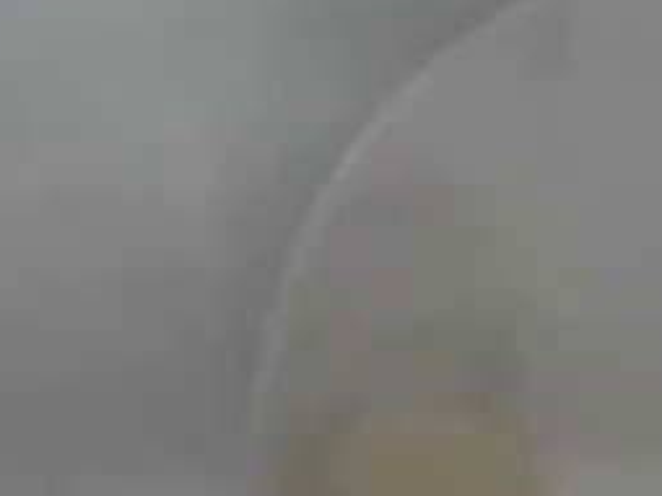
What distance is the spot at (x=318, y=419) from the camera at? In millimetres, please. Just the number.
249

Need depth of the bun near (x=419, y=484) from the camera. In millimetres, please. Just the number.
249

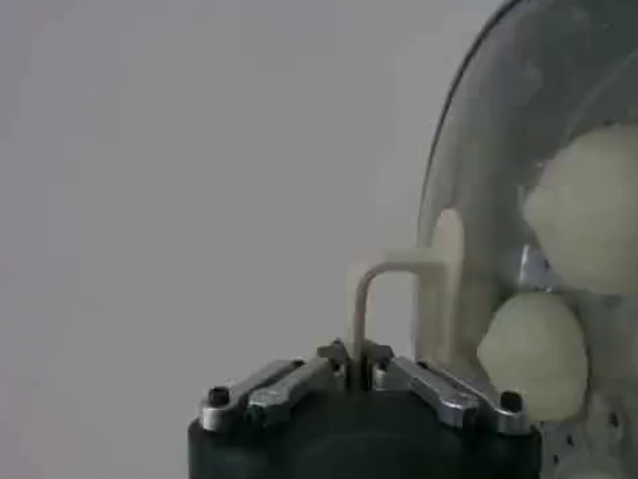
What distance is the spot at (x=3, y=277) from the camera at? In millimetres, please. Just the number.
526

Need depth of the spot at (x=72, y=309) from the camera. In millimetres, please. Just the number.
531

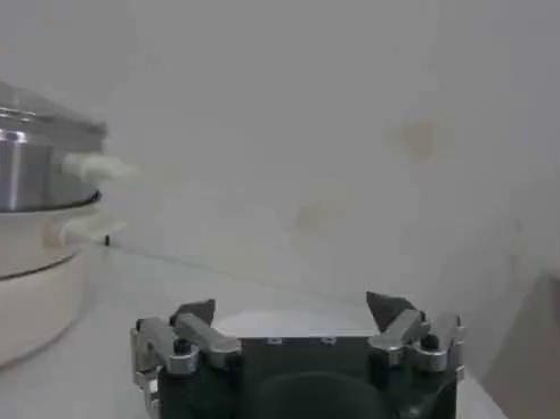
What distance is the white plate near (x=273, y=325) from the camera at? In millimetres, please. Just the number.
497

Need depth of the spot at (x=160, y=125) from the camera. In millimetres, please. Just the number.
673

